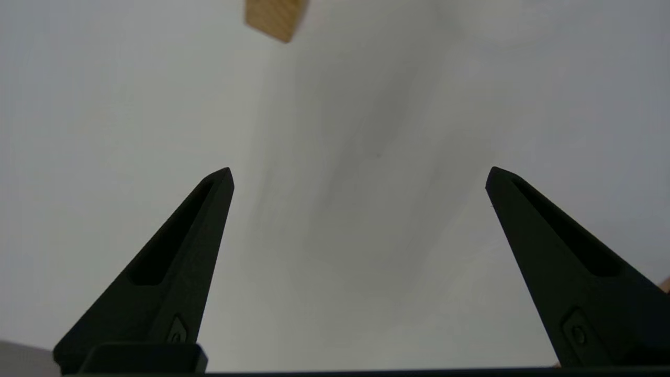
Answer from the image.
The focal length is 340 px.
Determine whether point (408, 230) or point (202, 56) is closer to the camera.
Answer: point (202, 56)
Would you say point (631, 196) or point (304, 343) is farther from the camera?
Answer: point (304, 343)
How far is point (339, 329) located from point (162, 197)? (in centimetres) Number only.
Answer: 19
Which is farther away in this picture, point (339, 329) or point (199, 118)?
Answer: point (339, 329)
I'd like to know the distance between point (304, 343) and point (408, 230). (in centimetres) Number only.
Answer: 17
